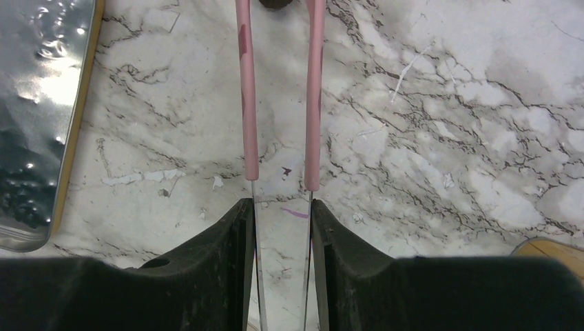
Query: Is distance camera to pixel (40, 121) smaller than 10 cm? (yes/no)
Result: no
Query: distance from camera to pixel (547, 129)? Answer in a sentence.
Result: The depth of pixel (547, 129) is 20.4 cm.
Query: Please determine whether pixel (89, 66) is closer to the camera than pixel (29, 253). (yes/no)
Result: yes
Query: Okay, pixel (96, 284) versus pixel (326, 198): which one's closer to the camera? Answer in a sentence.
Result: Weighing pixel (96, 284) against pixel (326, 198) for camera distance, the nearer is pixel (96, 284).
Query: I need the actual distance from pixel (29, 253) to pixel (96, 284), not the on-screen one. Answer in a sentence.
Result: The Euclidean distance from pixel (29, 253) to pixel (96, 284) measures 23.9 cm.
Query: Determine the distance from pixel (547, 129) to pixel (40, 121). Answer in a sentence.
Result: The straight-line distance between pixel (547, 129) and pixel (40, 121) is 33.0 cm.
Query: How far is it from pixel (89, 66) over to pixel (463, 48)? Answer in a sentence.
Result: A straight line from pixel (89, 66) to pixel (463, 48) would be 22.5 cm long.
